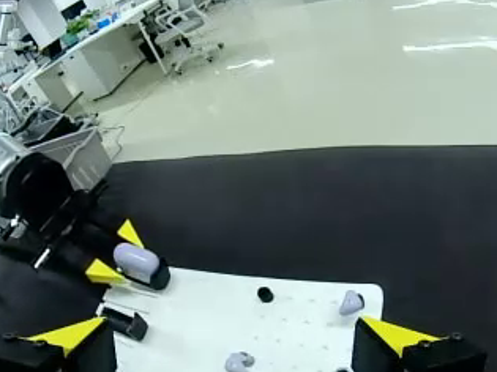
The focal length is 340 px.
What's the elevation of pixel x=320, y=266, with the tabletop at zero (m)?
0.000 meters
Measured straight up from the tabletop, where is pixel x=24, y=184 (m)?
0.160 meters
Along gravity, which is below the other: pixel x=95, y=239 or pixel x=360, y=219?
pixel x=360, y=219
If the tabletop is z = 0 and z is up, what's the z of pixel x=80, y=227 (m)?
0.073 meters
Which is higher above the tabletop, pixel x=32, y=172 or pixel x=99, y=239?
pixel x=32, y=172
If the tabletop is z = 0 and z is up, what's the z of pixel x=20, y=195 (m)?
0.153 meters
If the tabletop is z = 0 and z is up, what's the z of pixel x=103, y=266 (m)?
0.046 meters
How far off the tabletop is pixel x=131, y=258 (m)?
0.055 meters
